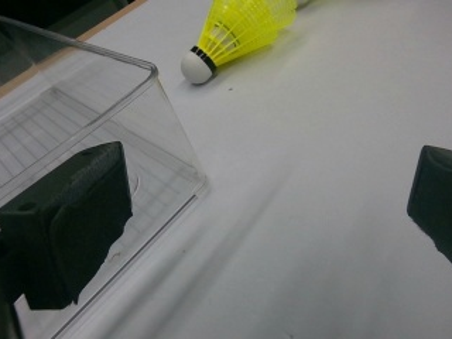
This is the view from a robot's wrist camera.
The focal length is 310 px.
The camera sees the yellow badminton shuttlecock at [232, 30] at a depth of 24.7 cm.
